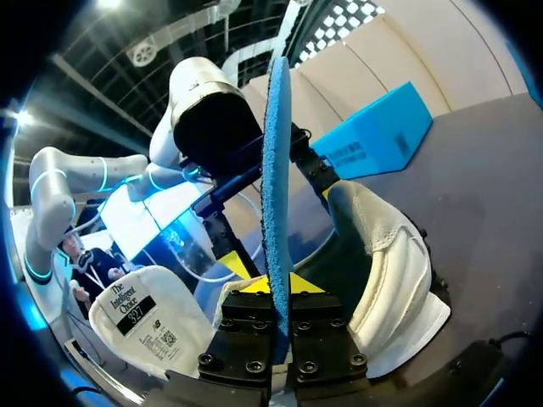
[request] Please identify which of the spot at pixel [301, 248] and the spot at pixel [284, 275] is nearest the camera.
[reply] the spot at pixel [284, 275]
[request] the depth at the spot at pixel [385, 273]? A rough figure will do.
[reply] 3 in
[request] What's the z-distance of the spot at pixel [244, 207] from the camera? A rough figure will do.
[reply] 72 in
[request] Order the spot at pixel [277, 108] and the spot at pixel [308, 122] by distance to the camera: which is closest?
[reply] the spot at pixel [277, 108]
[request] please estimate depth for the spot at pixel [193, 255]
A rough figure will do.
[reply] 73 in
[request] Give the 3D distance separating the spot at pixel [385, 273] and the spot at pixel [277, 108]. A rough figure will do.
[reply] 4 in
